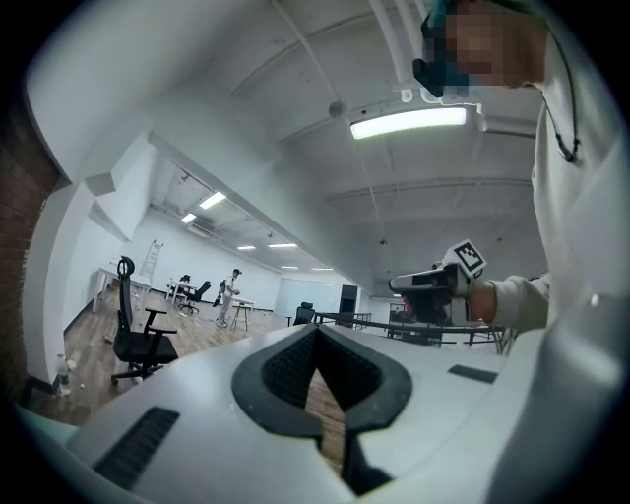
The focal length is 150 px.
The range from the camera to the surface at x=329, y=215 is 3.3 m.
Compared with the surface at x=405, y=284, the surface at x=343, y=179 is farther from the lens by 2.4 m.
The direct distance between the surface at x=312, y=195 and the surface at x=405, y=284 works out to 2.7 m.
By my estimate, the surface at x=438, y=217 is 2.9 m from the camera.
Of the surface at x=334, y=198 and the surface at x=392, y=155, the one nearer the lens is the surface at x=392, y=155.
The surface at x=312, y=195 is at a depth of 2.7 m.
